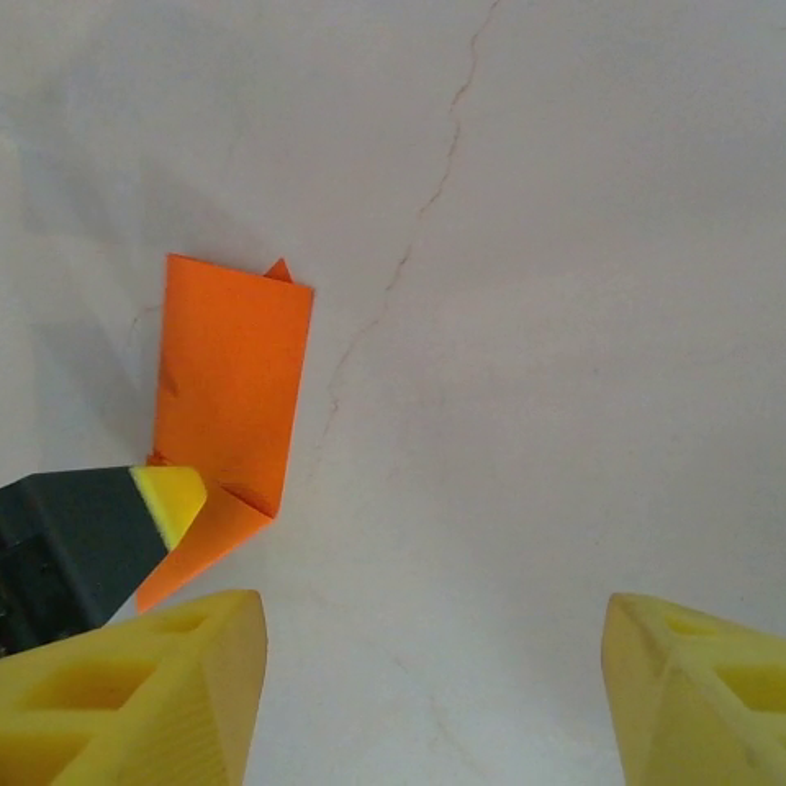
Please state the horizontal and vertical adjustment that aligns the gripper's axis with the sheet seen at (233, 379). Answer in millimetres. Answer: Left by 90 millimetres, down by 52 millimetres
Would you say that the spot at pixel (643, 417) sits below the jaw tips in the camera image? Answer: No
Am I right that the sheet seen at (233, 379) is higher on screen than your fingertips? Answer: Yes
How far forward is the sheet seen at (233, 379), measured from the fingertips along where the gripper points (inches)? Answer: 8 inches
